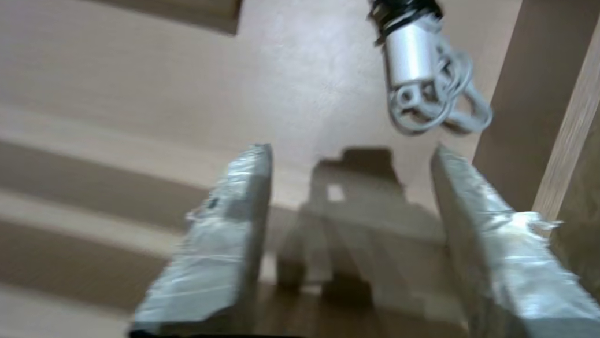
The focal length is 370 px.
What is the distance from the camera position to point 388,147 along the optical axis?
0.340m

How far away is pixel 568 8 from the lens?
0.788 feet

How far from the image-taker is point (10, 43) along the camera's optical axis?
0.365 meters

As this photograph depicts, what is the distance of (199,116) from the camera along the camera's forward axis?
356 mm

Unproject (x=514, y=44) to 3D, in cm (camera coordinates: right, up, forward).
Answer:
(18.3, 10.6, 30.7)

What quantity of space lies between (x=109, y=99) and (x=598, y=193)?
0.464 metres

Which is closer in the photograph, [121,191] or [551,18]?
[551,18]

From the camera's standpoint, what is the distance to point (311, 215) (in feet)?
1.134

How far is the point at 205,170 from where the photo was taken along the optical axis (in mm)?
362

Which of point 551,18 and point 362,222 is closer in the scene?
point 551,18

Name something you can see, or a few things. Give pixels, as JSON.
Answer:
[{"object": "black tie", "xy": [413, 56]}]

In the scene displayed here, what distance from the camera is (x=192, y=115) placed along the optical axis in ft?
1.171

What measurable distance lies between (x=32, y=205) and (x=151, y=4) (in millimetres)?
197

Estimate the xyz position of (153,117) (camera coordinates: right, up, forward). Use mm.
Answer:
(-138, 48, 361)

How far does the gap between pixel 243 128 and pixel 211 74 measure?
5.6cm

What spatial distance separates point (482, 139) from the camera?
0.324 m

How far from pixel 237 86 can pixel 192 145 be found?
7.1cm
